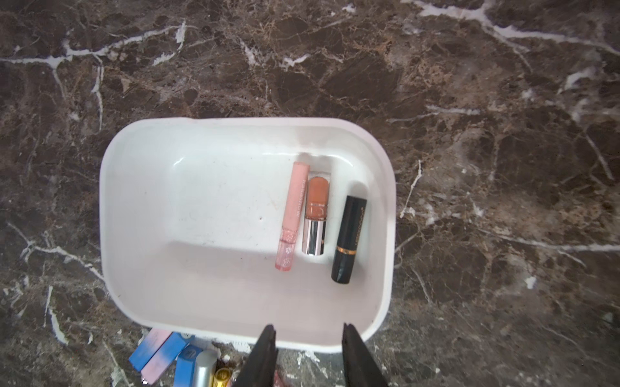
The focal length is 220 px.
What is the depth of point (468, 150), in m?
0.204
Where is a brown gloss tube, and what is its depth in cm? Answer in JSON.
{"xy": [315, 218], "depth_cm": 20.4}
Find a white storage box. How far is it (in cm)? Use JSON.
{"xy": [194, 180], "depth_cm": 24.2}
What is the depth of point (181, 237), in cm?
24.8
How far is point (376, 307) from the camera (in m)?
0.161
